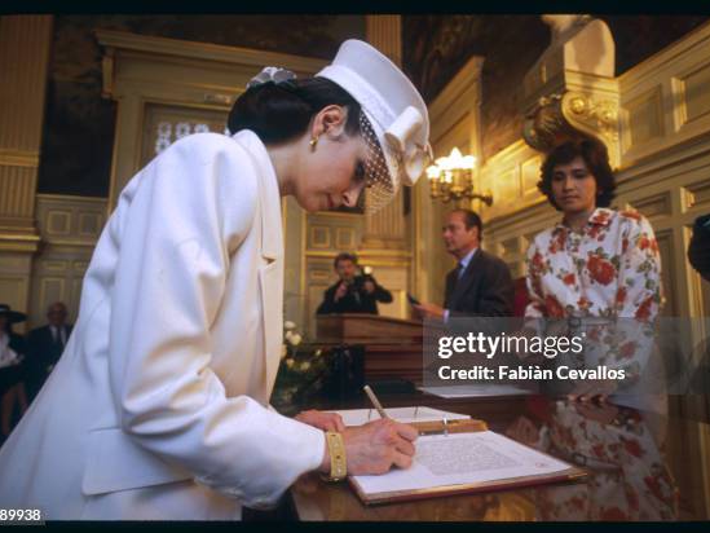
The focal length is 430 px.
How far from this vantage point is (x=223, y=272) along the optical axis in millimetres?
646

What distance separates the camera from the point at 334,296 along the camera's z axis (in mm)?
4811

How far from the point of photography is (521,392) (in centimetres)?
145

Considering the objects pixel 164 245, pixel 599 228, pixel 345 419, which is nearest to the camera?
pixel 164 245

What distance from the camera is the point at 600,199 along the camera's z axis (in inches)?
85.5

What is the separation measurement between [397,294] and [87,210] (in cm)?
508

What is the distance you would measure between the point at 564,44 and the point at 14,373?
6.22 metres

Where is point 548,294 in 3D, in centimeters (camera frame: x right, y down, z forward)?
(89, 13, 197)

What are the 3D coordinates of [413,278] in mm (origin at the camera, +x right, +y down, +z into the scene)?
(923, 194, 6773)

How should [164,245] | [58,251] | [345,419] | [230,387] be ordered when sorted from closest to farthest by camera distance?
[164,245] → [230,387] → [345,419] → [58,251]

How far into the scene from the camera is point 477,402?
49.9 inches

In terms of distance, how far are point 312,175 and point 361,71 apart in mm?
274

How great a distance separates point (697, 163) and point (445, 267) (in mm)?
3689

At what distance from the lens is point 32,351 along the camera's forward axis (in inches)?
201

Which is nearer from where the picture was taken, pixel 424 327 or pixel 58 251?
pixel 424 327

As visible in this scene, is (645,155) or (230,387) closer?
(230,387)

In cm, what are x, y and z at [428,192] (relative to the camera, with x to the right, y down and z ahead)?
(114, -115, 659)

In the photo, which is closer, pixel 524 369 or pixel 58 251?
pixel 524 369

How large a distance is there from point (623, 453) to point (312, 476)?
0.56 metres

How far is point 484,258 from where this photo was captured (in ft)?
10.3

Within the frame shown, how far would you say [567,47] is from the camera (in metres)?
2.94

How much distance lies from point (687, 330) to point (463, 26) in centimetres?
476

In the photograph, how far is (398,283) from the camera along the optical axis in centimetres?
623
